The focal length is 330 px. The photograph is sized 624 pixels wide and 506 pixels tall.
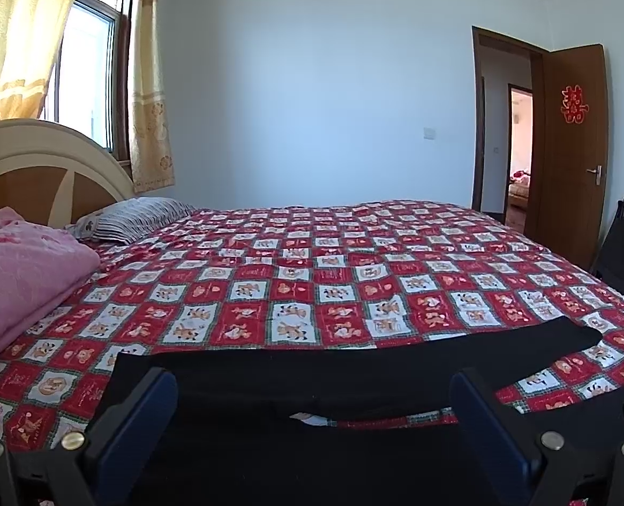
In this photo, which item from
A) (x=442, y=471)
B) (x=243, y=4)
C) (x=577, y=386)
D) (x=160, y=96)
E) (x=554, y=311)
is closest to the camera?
(x=442, y=471)

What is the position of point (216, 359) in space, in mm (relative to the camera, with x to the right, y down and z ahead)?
(-125, 137, 397)

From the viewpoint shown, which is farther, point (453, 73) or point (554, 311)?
point (453, 73)

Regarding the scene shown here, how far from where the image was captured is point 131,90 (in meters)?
1.42

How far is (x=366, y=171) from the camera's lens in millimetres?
2228

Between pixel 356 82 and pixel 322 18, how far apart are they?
1.794 ft

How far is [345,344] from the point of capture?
470 millimetres

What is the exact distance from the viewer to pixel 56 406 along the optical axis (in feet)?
0.95

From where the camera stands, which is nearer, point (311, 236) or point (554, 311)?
point (554, 311)

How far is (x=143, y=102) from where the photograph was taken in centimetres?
149.0

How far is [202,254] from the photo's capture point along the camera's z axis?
33.89 inches

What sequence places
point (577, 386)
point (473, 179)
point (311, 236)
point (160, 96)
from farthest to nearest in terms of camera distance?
1. point (473, 179)
2. point (160, 96)
3. point (311, 236)
4. point (577, 386)

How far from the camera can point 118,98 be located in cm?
143.6

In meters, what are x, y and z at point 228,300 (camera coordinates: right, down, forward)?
(-0.159, 0.089, 0.604)

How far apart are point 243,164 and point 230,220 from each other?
1.02 meters

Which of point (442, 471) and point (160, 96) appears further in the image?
point (160, 96)

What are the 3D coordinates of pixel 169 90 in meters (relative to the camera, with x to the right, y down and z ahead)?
(-1.004, -1.177, 1.971)

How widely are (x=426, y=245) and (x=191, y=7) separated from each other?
2.32 m

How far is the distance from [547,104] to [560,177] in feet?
2.11

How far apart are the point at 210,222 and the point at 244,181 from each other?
3.438ft

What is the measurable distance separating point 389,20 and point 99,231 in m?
2.23

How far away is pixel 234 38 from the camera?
1885 millimetres

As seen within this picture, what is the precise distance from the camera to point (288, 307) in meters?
0.58
